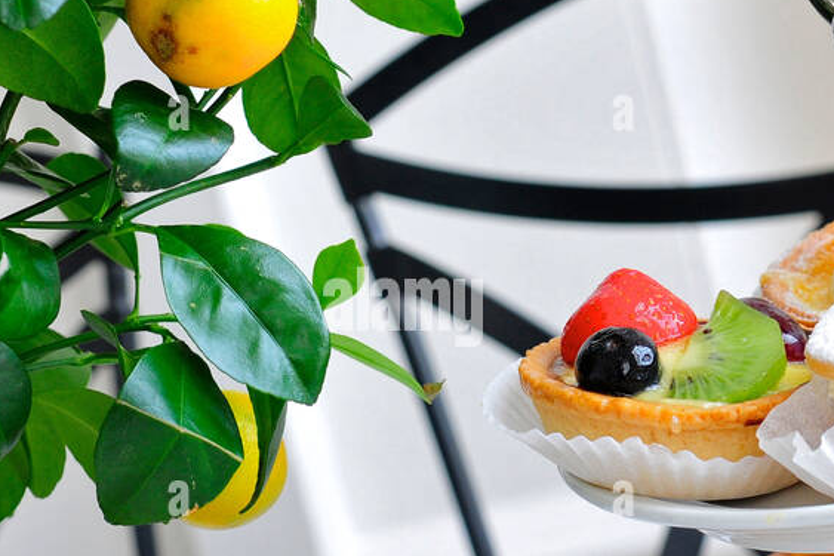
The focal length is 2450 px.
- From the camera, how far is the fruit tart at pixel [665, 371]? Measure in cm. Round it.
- 59 cm.
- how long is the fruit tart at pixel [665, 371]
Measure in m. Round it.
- 0.07 m.
